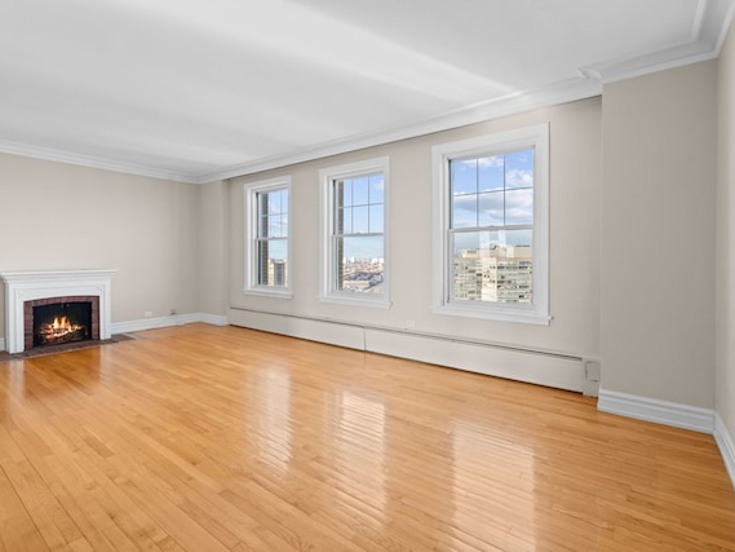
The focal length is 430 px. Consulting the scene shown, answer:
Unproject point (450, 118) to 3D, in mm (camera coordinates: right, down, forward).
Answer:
(871, -1661, 4491)

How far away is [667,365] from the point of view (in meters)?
3.13

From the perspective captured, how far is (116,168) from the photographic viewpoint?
6.61m

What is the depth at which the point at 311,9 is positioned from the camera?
2509 mm

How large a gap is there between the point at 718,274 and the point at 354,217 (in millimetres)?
3926

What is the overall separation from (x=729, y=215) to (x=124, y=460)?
3.94 m

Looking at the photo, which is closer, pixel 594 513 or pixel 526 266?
pixel 594 513

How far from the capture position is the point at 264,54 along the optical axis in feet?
10.1

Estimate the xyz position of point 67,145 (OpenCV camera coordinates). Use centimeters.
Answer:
(-397, -173, 561)

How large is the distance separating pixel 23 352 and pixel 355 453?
200 inches

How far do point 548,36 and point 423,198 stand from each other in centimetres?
219

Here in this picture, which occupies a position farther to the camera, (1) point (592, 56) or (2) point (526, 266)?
(2) point (526, 266)

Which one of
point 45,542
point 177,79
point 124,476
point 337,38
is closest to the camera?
point 45,542

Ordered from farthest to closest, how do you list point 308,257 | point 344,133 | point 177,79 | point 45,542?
point 308,257 > point 344,133 > point 177,79 > point 45,542

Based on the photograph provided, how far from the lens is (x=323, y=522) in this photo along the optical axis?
6.38 ft

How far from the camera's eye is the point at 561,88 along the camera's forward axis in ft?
12.3

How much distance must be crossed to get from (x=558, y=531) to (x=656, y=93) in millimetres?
3084

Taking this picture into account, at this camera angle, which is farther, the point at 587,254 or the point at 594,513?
the point at 587,254

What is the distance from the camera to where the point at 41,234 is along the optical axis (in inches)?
231

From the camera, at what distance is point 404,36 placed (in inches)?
113

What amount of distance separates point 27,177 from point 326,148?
160 inches

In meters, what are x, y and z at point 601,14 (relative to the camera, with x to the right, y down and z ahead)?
(1.45, -1.62, 2.65)

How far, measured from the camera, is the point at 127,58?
312cm
